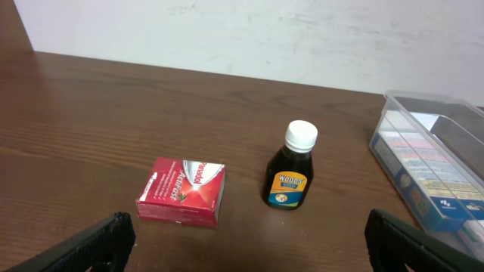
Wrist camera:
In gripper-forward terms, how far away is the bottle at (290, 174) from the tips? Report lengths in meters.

0.148 meters

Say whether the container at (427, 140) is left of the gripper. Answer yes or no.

no

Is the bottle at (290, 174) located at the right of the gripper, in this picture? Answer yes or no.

yes

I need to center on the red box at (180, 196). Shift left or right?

left

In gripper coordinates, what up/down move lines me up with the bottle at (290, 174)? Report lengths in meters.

0.079 meters down

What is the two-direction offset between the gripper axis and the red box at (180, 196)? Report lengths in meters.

0.067 meters to the left, 0.100 meters down

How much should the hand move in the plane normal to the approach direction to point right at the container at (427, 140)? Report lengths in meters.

0.229 meters to the right, 0.065 meters down

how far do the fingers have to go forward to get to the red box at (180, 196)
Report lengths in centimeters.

13.5 centimeters

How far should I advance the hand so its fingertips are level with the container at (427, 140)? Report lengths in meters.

0.200 meters

